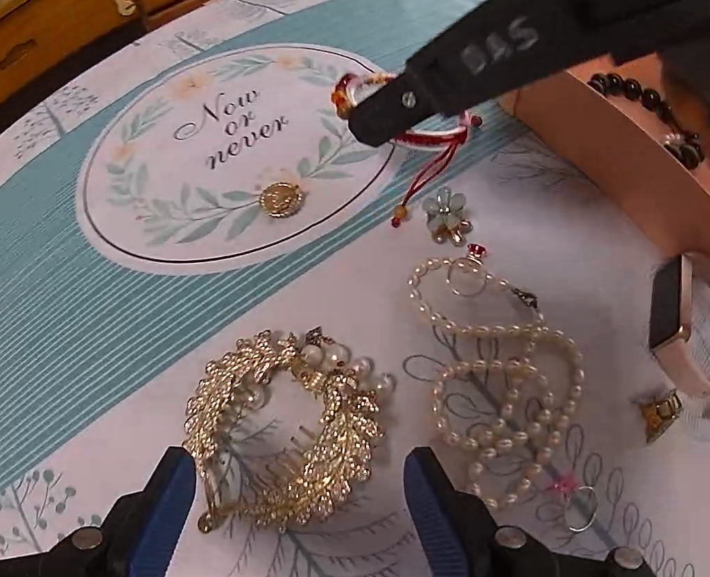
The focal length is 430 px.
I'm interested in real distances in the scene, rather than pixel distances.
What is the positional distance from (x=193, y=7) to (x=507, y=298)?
2.778 ft

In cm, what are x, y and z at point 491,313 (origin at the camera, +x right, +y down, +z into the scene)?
(5.3, 0.9, 15.8)

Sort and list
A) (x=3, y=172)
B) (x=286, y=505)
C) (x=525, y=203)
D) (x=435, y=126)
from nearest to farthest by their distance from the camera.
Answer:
(x=286, y=505) → (x=525, y=203) → (x=435, y=126) → (x=3, y=172)

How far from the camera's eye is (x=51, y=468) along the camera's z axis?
13.2 cm

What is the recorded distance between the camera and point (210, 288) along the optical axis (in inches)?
6.69

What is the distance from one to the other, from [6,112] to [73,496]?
81.6 cm

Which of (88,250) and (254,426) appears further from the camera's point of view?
(88,250)

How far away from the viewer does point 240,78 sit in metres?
0.252

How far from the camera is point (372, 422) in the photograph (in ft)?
0.420

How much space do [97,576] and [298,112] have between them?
231 millimetres

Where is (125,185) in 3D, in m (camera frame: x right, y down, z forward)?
(-0.125, -0.061, 0.208)

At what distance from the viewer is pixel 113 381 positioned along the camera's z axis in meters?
0.151

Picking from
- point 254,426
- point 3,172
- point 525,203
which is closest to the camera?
point 254,426

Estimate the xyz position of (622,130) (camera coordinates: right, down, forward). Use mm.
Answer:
(123, -75, 157)

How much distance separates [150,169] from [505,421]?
8.42 inches

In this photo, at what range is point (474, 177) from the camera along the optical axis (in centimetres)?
19.4

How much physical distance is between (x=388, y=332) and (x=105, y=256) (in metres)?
0.141

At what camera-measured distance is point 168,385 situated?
150 millimetres

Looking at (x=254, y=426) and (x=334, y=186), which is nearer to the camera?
(x=254, y=426)

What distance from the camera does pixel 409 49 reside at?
0.849 feet

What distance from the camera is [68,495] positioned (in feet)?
0.414

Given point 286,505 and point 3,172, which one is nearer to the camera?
point 286,505

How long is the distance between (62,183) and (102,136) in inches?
1.70
